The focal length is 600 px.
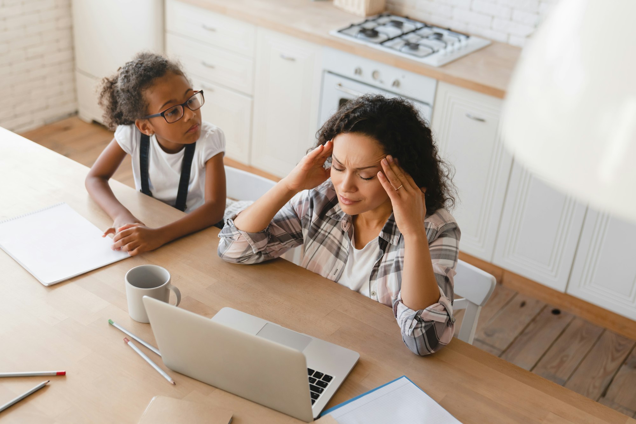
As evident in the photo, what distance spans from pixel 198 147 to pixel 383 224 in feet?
2.38

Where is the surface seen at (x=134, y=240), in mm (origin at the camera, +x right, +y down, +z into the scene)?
(-466, 72, 1519)

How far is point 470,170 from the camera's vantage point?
106 inches

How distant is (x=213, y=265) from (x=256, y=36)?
6.37 ft

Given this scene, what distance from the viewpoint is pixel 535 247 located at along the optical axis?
2.66 metres

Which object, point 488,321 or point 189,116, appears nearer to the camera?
point 189,116

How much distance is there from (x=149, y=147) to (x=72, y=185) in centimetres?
29

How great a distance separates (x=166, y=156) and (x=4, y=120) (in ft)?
7.53

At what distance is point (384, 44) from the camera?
9.14ft

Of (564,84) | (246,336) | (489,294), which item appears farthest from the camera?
(489,294)

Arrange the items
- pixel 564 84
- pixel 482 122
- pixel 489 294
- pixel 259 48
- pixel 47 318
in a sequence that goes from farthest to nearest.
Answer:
1. pixel 259 48
2. pixel 482 122
3. pixel 489 294
4. pixel 47 318
5. pixel 564 84

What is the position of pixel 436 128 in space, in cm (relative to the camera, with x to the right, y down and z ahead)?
(54, -38, 272)

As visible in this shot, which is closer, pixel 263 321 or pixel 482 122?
pixel 263 321

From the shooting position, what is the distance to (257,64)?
3211 millimetres

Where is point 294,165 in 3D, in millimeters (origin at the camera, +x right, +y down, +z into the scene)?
(-126, -255, 3266)

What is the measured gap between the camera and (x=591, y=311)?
8.71ft

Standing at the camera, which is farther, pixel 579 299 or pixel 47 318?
pixel 579 299

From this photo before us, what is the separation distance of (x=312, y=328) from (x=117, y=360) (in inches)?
16.2

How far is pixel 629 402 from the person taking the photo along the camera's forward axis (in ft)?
7.29

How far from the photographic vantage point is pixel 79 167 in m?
1.91

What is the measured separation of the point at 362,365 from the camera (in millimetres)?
1229

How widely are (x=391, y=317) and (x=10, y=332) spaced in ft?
2.69

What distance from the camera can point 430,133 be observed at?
1501 mm
